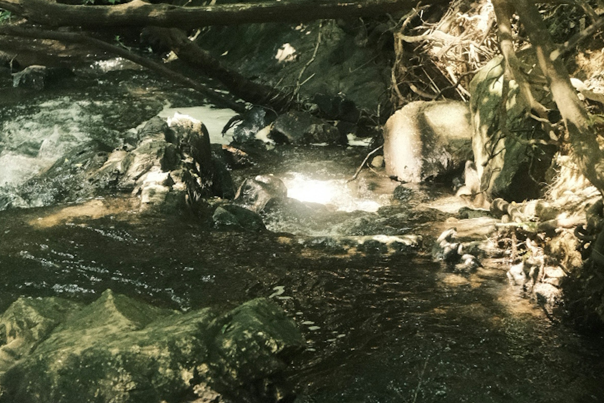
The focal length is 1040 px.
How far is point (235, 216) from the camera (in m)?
7.15
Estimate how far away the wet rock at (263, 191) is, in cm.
760.5
